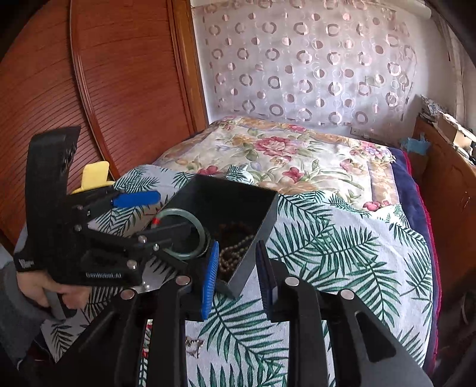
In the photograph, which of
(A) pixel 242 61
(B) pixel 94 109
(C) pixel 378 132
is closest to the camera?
(B) pixel 94 109

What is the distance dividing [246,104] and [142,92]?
1.364 m

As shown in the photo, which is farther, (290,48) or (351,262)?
(290,48)

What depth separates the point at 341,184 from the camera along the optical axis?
714 millimetres

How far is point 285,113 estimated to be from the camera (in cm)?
179.1

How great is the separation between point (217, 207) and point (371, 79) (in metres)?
1.930

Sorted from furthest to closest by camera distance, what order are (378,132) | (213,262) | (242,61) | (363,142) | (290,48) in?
(242,61) > (378,132) > (290,48) > (363,142) > (213,262)

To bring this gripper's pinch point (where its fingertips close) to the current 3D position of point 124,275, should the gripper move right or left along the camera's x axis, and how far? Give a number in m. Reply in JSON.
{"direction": "left", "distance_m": 0.076}

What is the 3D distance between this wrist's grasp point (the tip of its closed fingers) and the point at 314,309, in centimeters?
7.7

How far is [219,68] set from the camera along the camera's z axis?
1718 mm

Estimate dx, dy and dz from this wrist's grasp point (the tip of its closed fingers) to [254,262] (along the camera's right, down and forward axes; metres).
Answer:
(0.019, 0.035, 0.073)

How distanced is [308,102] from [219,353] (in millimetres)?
2019

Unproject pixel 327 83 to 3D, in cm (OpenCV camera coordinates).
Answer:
(88.5, -115.4, 136.4)

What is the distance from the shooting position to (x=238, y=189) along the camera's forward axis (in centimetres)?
24.1

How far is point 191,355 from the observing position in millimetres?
136

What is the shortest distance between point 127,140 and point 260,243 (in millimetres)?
1032

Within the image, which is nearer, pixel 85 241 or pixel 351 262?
pixel 85 241

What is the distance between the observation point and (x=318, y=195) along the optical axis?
2.038 ft

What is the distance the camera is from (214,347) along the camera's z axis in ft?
0.470

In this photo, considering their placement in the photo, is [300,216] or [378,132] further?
[378,132]

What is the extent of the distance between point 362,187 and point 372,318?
32.50 inches

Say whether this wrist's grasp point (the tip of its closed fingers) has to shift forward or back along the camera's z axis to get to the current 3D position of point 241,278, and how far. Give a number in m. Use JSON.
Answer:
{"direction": "forward", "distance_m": 0.044}

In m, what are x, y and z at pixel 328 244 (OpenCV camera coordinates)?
(0.121, 0.058, 0.218)

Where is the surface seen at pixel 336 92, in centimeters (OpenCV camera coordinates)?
(98.7, -106.4, 137.9)

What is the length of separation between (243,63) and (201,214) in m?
1.998

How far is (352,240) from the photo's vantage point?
0.702 feet

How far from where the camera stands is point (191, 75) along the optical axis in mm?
1697
